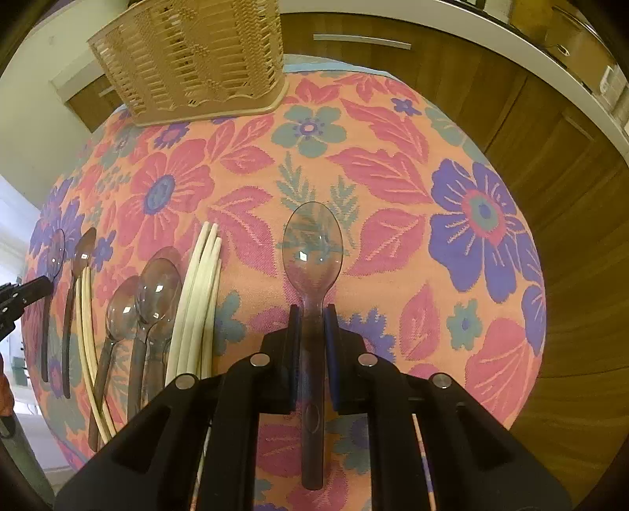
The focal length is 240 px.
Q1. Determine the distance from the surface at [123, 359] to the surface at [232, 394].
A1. 5 inches

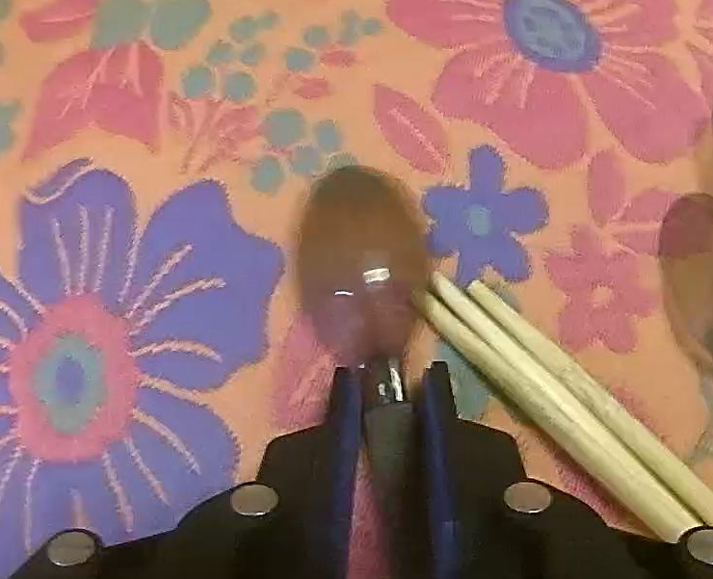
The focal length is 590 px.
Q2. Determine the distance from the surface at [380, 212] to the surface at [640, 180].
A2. 3 inches

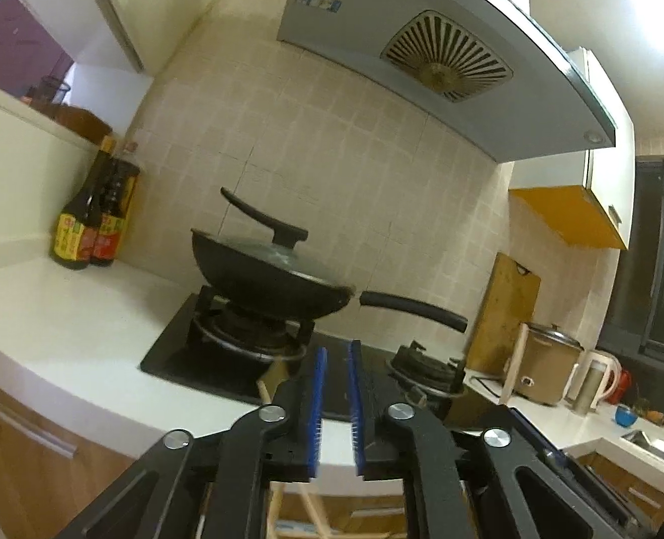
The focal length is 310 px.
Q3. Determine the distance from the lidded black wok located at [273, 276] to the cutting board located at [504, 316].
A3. 39 inches

